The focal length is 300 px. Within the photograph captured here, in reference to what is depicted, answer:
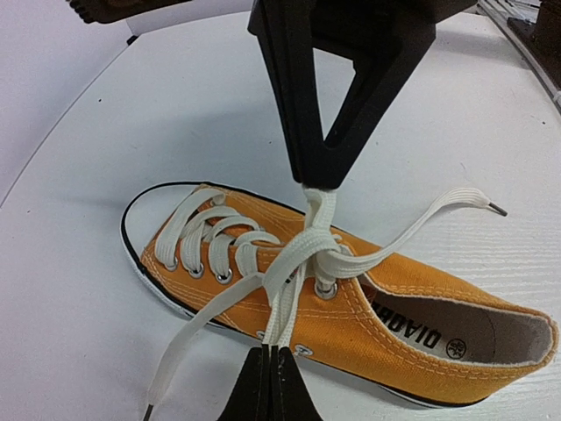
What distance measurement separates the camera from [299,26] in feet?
0.283

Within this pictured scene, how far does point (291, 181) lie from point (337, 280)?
123 millimetres

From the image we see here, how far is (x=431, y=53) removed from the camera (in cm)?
30.0

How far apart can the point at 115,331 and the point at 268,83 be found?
0.922ft

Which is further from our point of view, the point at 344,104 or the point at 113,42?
the point at 113,42

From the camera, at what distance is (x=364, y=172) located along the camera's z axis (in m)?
0.218

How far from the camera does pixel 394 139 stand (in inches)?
9.09

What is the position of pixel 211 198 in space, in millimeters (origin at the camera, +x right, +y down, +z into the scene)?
(-34, -4, 165)

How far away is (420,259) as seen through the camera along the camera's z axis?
17.1 centimetres

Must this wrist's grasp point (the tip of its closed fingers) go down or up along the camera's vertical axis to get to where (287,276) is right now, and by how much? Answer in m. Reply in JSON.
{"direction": "up", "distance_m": 0.026}

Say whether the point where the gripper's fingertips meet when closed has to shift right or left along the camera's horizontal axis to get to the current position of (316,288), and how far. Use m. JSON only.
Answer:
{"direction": "right", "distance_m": 0.018}

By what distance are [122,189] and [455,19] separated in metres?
0.528

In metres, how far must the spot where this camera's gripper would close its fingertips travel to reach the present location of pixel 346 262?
0.043

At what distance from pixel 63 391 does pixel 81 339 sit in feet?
0.154

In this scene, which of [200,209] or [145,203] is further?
[145,203]

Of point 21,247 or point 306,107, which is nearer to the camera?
point 306,107

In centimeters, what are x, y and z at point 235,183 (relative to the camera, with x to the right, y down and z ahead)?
(-3.0, -1.7, 23.6)

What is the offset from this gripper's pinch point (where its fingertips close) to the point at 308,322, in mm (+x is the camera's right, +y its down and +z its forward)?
(15, -2, 25)

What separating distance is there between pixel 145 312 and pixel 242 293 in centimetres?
10.0

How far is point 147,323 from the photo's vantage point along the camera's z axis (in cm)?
18.2

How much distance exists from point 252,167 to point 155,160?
0.105m

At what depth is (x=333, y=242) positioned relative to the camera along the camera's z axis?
0.349 feet

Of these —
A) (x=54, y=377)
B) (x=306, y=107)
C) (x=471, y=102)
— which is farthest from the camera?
(x=471, y=102)

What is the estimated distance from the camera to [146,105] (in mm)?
344

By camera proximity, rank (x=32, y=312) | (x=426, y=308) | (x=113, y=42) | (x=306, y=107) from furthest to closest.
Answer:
(x=113, y=42), (x=32, y=312), (x=426, y=308), (x=306, y=107)

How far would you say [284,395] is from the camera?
6.4cm

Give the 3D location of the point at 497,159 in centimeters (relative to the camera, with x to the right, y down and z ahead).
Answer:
(18.8, -3.8, 19.9)
